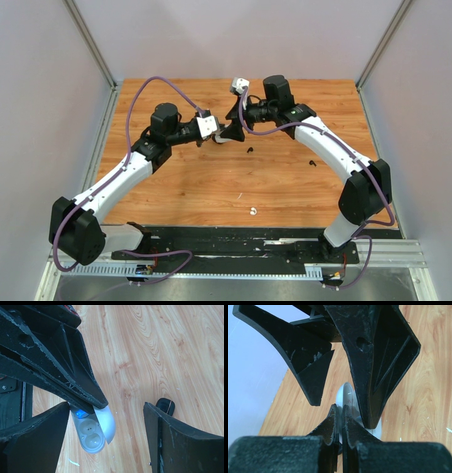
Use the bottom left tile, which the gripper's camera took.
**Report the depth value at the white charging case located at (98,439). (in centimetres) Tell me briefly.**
From the lens, the white charging case located at (98,439) is about 14.1 cm away.

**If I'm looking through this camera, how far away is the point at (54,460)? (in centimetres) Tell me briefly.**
The point at (54,460) is at a depth of 11.2 cm.

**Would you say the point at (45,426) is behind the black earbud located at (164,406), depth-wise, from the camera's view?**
no

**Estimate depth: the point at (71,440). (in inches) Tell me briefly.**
The point at (71,440) is at a depth of 15.2 in.

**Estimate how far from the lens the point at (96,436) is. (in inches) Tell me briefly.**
The range from the camera to the point at (96,436) is 5.6 in.

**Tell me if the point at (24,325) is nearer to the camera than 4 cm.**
no

